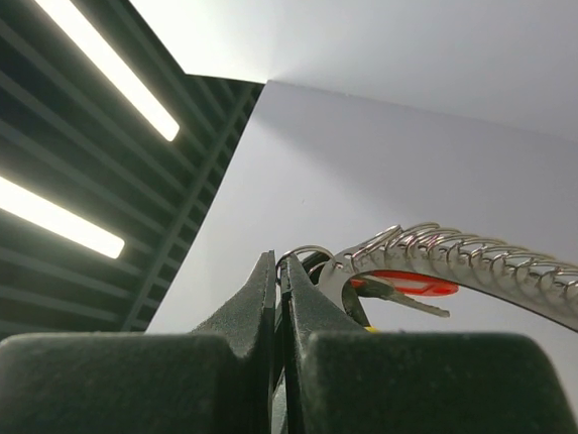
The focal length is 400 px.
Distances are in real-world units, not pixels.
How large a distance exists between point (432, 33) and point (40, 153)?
160.3 cm

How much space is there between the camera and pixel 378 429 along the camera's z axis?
0.098 ft

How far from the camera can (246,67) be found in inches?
38.74

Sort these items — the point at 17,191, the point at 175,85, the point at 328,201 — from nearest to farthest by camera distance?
the point at 328,201
the point at 17,191
the point at 175,85

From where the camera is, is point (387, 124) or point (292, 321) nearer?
point (292, 321)

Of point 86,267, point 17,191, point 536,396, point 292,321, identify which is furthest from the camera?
point 86,267

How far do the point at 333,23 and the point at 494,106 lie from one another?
356mm

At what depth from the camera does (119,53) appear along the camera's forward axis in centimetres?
184.6

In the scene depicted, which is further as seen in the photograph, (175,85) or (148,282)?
(148,282)

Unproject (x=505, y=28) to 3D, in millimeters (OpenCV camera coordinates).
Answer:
(336, -292, 615)

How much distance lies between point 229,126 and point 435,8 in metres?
2.21

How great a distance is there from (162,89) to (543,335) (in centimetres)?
203.6

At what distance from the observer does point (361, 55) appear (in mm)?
787

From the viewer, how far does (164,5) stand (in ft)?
2.85

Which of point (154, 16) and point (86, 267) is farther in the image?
point (86, 267)

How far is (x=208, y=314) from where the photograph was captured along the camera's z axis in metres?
0.86

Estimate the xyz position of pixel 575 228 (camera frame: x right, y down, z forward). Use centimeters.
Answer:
(52.2, 2.1, 71.9)

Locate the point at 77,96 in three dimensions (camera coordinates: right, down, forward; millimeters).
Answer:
(-921, -524, 1702)

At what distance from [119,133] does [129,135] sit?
0.217 feet

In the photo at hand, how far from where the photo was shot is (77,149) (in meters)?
1.77

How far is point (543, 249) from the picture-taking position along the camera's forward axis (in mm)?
721

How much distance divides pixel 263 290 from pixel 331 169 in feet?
2.64

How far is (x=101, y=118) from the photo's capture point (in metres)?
1.84
